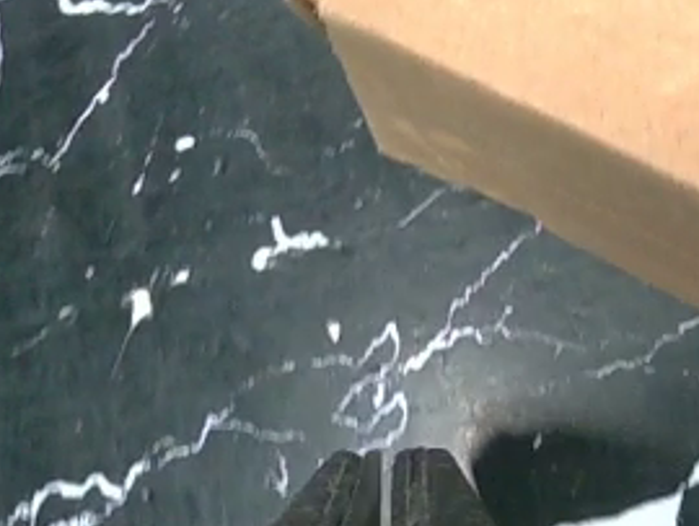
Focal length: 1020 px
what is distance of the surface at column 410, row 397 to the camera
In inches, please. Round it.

Looks like 7 in.

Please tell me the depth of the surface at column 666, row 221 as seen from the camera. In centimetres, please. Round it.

Close to 14 cm.

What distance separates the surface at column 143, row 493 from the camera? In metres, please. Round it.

0.21 m, roughly.

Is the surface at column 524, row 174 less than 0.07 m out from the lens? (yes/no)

no

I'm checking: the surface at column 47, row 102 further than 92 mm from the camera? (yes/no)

yes

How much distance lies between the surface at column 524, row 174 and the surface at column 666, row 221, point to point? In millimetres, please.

I'd say 28 mm.

